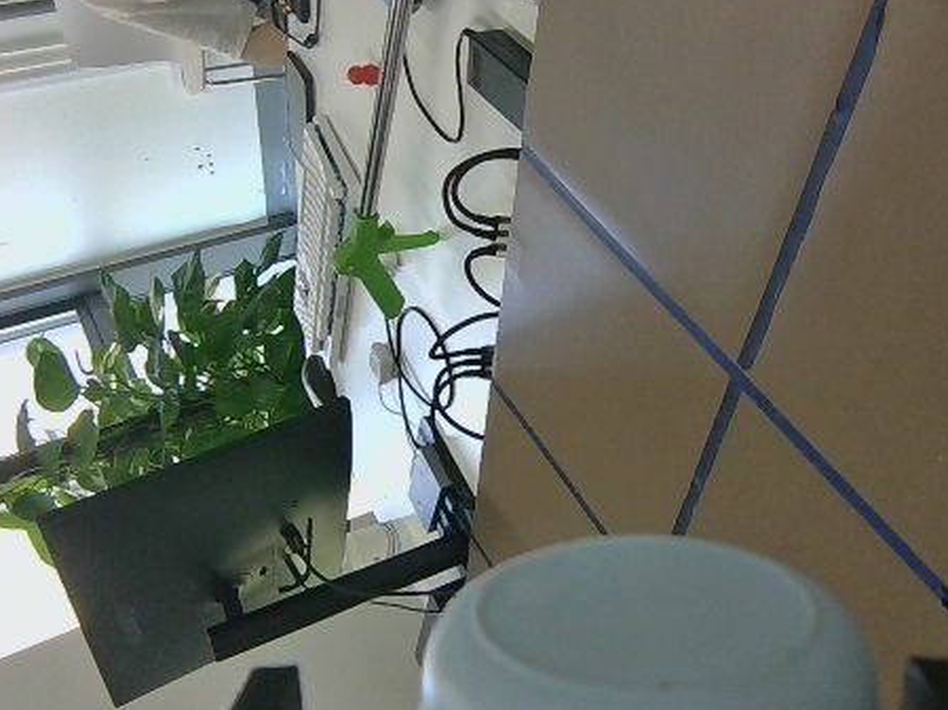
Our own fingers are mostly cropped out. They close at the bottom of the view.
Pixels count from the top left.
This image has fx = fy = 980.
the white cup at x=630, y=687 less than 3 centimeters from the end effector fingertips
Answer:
No.
